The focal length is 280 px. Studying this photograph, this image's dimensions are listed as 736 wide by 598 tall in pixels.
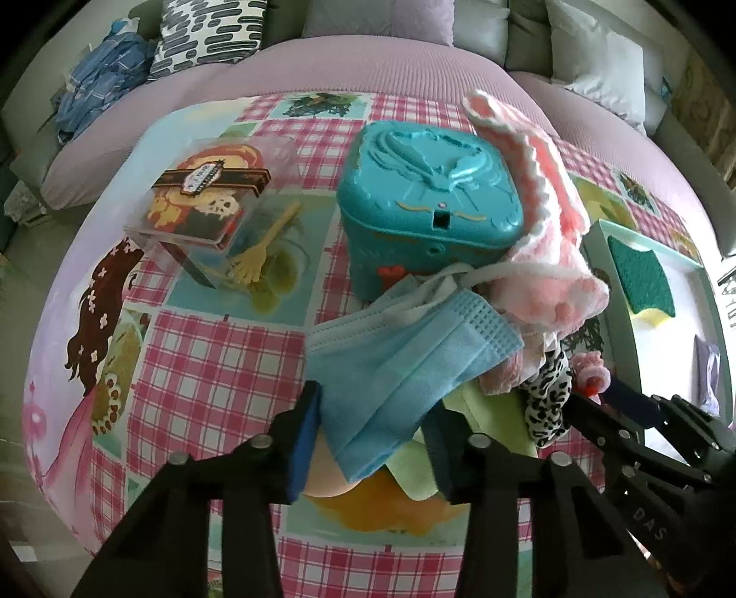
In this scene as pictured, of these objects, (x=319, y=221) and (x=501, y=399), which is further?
(x=319, y=221)

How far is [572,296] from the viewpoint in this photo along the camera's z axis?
8.6 centimetres

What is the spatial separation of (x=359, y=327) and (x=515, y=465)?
0.078 meters

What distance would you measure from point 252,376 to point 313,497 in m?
0.079

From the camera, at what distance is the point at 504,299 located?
0.316 feet

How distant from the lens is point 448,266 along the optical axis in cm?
11.5

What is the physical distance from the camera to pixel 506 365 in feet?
0.328

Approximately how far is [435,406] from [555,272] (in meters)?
0.068

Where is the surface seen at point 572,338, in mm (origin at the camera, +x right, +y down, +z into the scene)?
(153, 17, 170)

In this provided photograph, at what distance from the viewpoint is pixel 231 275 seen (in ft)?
0.582

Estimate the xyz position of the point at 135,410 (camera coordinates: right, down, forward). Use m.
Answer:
(-0.163, 0.066, 0.141)

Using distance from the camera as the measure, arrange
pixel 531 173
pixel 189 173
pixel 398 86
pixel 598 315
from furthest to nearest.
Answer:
pixel 398 86, pixel 598 315, pixel 189 173, pixel 531 173

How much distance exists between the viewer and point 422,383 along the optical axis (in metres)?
0.095

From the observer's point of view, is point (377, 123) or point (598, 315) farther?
point (598, 315)

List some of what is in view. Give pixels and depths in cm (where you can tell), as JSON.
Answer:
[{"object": "clear plastic box", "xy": [203, 207]}, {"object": "blue face mask", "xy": [405, 364], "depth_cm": 9.8}, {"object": "teal box", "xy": [428, 203], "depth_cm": 9.9}]

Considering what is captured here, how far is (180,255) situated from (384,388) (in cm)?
14.4

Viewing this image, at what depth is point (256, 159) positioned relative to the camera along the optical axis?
150 millimetres

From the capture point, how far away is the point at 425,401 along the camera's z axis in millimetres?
95
